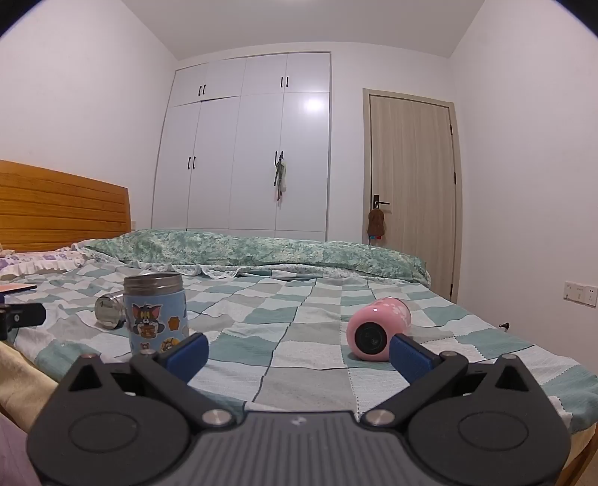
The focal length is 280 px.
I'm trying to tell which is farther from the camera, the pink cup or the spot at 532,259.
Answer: spot at 532,259
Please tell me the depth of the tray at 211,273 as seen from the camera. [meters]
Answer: Not visible.
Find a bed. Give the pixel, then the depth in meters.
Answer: 299,310, 0.63 m
